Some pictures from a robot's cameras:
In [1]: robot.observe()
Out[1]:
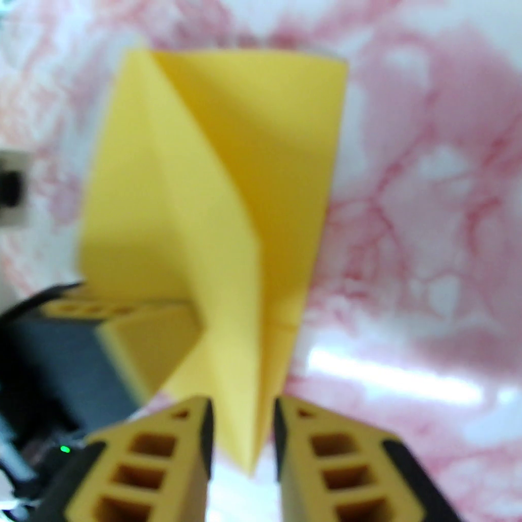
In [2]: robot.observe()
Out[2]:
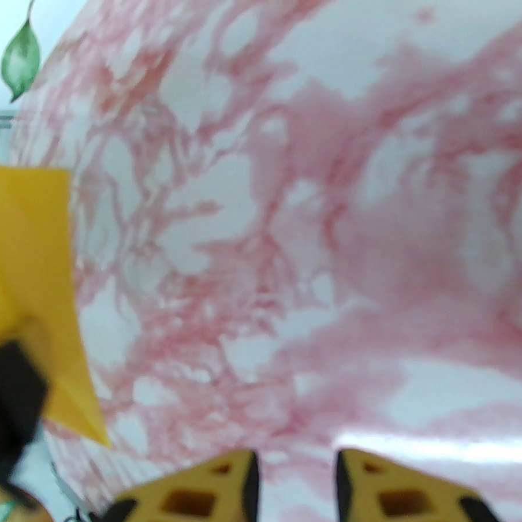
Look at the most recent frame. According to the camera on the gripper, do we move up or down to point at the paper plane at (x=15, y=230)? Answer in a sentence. Judging by the wrist camera, the tool tip reaches alignment with the paper plane at (x=15, y=230) by moving up.
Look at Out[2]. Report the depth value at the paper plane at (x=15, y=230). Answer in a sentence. The paper plane at (x=15, y=230) has a depth from the camera of 7 inches.
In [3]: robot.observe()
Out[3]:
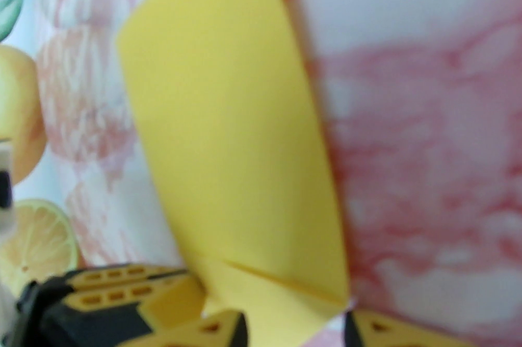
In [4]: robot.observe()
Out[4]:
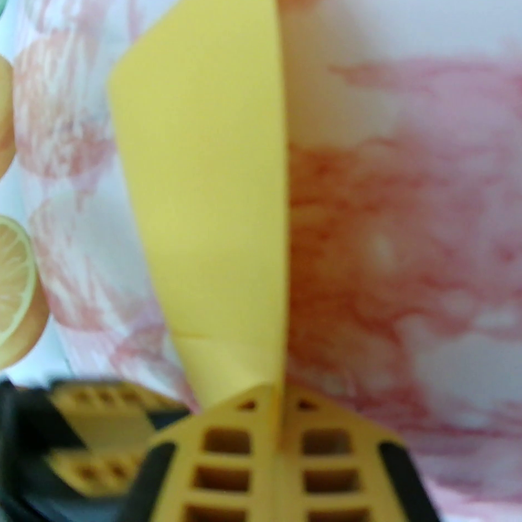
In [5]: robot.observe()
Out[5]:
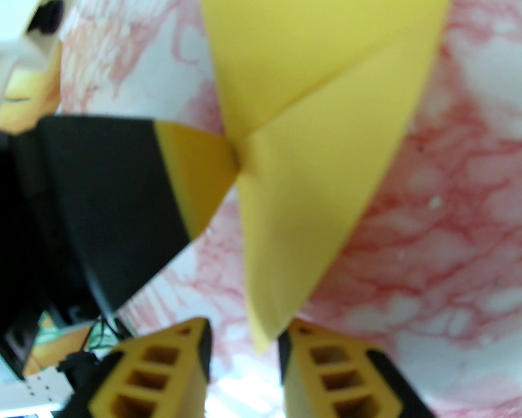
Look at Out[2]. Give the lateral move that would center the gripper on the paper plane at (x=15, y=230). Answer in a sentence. With respect to the gripper tips, the lateral displacement of the paper plane at (x=15, y=230) is 6 inches left.
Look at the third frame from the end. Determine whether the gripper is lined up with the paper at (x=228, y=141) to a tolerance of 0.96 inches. No.
